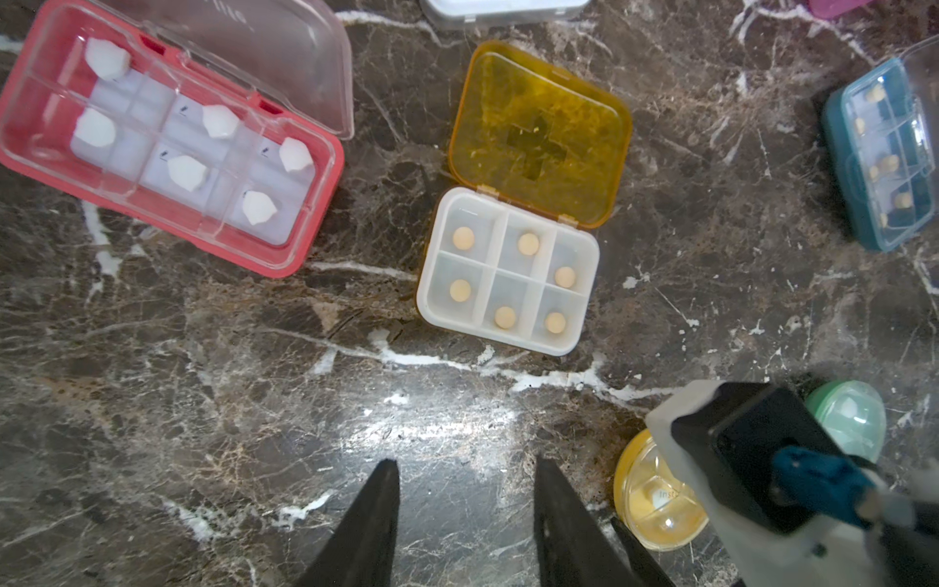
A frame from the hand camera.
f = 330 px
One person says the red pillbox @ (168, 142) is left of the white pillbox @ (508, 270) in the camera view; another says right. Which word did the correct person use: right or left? Left
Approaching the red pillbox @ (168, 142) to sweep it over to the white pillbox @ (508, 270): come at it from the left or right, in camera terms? Left
